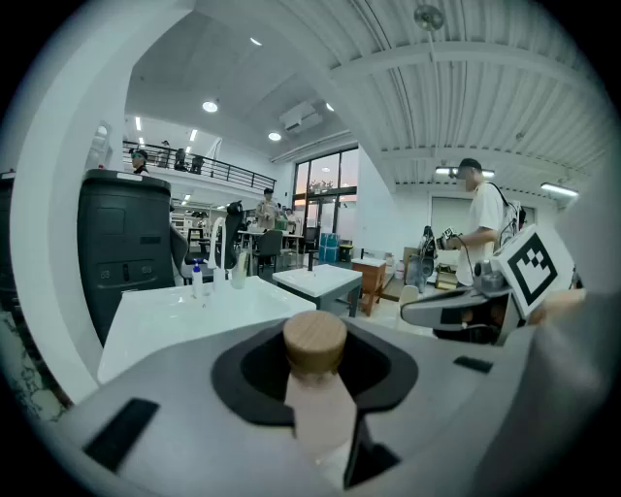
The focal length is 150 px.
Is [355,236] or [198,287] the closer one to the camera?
[198,287]

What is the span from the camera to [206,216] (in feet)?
14.745

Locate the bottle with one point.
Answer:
(316, 388)

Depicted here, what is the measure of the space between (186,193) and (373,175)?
635.7 centimetres

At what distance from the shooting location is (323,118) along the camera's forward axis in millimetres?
4197

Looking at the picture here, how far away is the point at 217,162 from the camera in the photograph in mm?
4575

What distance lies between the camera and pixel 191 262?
1189 millimetres

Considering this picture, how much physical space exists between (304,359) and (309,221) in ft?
19.838

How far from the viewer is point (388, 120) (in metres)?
1.566

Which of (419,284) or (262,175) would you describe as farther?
(262,175)

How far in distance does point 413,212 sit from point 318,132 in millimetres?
4462

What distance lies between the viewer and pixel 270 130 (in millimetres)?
4708

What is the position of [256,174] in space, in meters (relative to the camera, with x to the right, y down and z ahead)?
(-2.386, -3.235, 5.820)

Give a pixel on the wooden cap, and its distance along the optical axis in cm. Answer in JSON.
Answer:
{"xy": [314, 342], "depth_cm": 7.2}

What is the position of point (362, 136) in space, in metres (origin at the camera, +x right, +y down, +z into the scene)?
(0.758, -1.654, 1.800)

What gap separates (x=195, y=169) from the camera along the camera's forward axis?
13.438 ft

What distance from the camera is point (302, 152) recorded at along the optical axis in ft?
18.137

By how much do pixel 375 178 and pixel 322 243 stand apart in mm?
2691
